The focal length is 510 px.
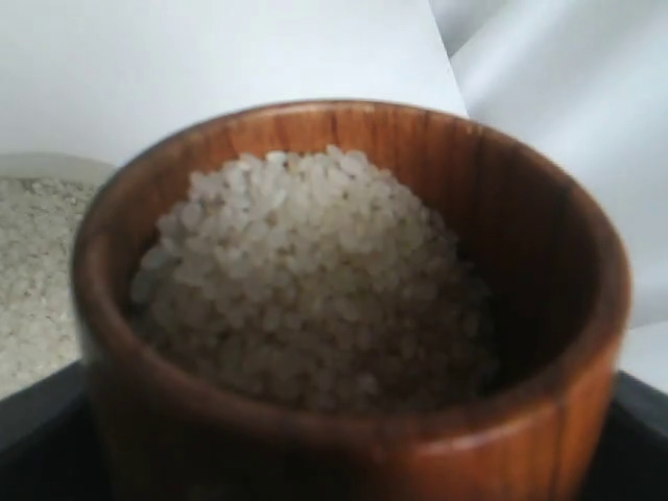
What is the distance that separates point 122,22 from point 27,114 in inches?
4.33

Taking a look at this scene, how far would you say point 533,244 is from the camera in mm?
92

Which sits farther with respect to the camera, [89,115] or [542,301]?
[89,115]

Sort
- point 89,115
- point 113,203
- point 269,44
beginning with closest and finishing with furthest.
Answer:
point 113,203 < point 89,115 < point 269,44

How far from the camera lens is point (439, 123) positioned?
10.2 centimetres

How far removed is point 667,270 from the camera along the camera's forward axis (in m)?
0.41

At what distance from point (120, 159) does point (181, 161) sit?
229 mm

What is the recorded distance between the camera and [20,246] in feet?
0.68

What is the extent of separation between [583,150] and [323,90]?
25.5cm

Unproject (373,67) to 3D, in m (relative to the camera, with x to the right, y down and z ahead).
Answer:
(0.040, -0.163, 0.516)

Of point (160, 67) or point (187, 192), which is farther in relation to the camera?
point (160, 67)

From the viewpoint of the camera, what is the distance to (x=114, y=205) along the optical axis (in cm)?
7.9

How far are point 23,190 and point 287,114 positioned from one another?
0.17 metres

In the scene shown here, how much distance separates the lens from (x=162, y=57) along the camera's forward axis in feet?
1.17

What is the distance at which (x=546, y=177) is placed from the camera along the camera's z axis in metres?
0.09

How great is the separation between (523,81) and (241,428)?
0.59 m

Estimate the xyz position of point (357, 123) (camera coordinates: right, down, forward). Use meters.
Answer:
(0.005, -0.022, 0.107)

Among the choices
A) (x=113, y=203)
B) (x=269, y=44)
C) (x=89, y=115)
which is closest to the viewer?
(x=113, y=203)

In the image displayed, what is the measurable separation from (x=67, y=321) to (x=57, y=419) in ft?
0.48

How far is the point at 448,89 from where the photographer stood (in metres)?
0.59

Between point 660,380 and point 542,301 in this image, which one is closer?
point 542,301

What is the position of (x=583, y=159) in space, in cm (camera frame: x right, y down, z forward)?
(23.7, -6.7, 49.1)

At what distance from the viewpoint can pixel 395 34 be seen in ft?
1.90
